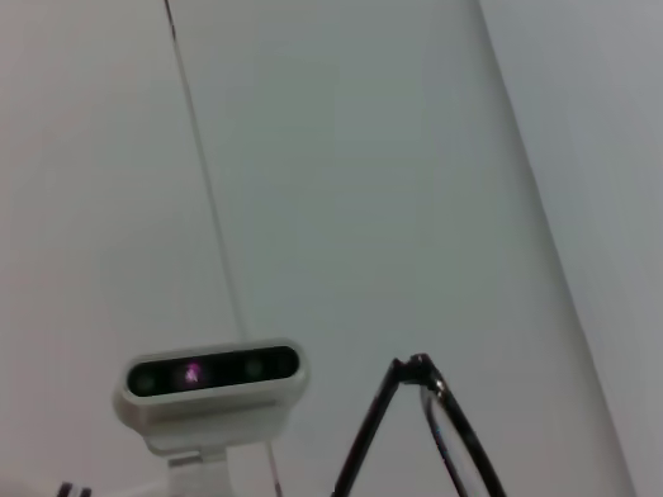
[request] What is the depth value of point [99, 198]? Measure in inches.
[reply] That's 30.2 in.
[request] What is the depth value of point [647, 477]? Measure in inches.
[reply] That's 29.6 in.
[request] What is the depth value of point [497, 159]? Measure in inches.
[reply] That's 33.7 in.
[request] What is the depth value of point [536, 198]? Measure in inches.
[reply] That's 33.6 in.
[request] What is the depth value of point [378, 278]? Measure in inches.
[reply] That's 31.8 in.
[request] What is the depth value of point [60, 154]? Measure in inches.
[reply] That's 30.2 in.
